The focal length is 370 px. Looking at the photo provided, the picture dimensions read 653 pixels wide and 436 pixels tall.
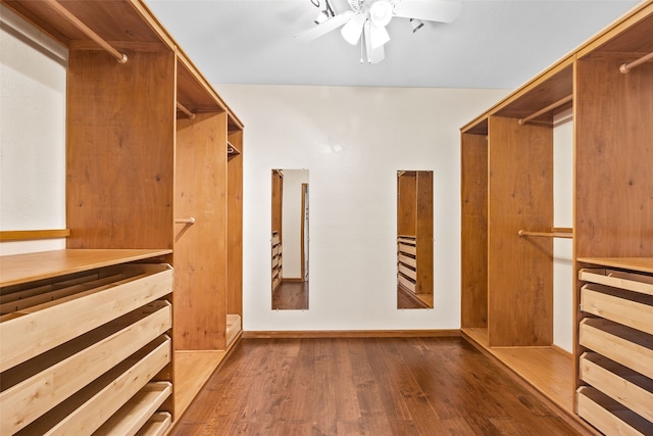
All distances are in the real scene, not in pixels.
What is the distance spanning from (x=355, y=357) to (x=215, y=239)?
1.48 m

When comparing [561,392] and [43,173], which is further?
[561,392]

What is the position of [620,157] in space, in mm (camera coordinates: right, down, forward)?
(1591, -325, 2002)

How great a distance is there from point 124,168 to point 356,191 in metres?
2.21

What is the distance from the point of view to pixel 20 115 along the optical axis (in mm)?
1572

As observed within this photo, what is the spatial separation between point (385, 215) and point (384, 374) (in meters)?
1.51

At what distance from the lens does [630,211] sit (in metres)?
1.99

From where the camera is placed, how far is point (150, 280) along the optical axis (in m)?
1.64

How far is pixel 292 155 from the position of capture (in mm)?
3623

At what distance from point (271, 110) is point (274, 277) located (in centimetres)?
162

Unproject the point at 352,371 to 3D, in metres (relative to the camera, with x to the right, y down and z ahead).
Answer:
(0.19, 1.13, 2.75)

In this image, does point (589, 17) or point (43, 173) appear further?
point (589, 17)

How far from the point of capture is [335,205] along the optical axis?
11.9 feet

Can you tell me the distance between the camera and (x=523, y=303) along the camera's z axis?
3107 mm

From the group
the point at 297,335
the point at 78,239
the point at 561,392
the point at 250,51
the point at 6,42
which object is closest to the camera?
the point at 6,42

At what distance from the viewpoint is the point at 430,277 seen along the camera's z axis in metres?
3.66

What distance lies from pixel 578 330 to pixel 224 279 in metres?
2.39

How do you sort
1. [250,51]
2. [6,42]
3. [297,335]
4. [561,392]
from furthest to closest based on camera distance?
[297,335]
[250,51]
[561,392]
[6,42]

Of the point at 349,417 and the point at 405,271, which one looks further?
the point at 405,271

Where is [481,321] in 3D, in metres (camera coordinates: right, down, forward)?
(1.52, 1.01, 3.64)

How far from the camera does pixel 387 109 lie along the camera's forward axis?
144 inches

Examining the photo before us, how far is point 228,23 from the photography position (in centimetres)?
246

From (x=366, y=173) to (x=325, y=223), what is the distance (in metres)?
0.63
